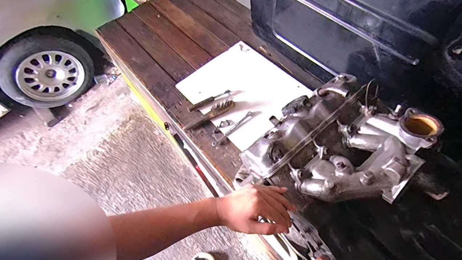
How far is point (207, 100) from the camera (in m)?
0.907
